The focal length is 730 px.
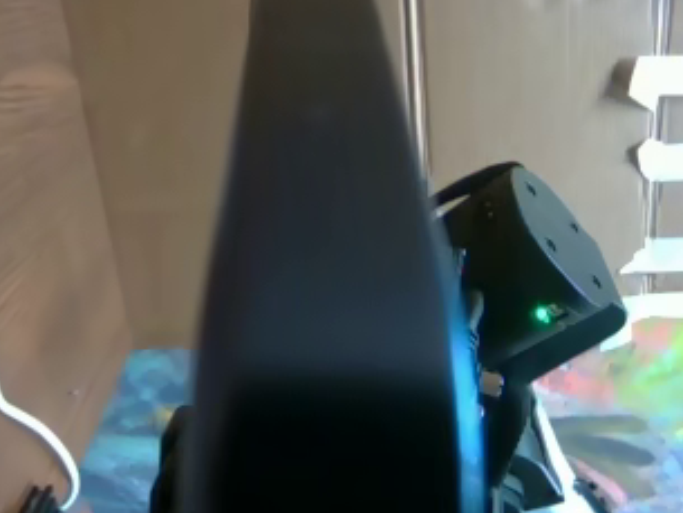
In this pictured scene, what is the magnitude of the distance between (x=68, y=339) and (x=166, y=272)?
0.238m

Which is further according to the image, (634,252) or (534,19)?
(634,252)

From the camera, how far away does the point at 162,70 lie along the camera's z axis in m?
0.918

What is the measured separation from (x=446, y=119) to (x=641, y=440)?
1.840 feet

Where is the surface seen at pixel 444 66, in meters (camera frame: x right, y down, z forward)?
(0.125, -0.237, 0.925)

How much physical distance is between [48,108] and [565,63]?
0.624m

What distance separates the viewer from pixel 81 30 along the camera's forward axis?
0.898 metres

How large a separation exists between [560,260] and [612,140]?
77.1cm

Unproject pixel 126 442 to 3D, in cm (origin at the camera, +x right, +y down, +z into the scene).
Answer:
(-29.7, 25.5, 97.4)

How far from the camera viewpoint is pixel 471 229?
0.254 m

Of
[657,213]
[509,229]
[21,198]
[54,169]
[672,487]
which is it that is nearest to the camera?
[509,229]

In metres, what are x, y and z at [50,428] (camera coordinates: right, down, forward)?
(-0.302, 0.179, 0.724)

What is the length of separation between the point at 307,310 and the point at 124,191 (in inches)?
38.45

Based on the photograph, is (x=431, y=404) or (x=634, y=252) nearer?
(x=431, y=404)

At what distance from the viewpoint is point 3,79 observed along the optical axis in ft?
2.257

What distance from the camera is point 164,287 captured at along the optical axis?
1024 millimetres

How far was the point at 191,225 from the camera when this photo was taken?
0.992 m

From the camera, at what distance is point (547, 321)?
255 mm

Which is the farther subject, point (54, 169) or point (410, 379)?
point (54, 169)

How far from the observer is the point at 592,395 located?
3.583ft

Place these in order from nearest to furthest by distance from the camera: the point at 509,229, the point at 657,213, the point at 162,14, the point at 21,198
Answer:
the point at 509,229 < the point at 21,198 < the point at 162,14 < the point at 657,213

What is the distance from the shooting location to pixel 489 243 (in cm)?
25.1

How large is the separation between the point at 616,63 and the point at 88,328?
2.373 ft
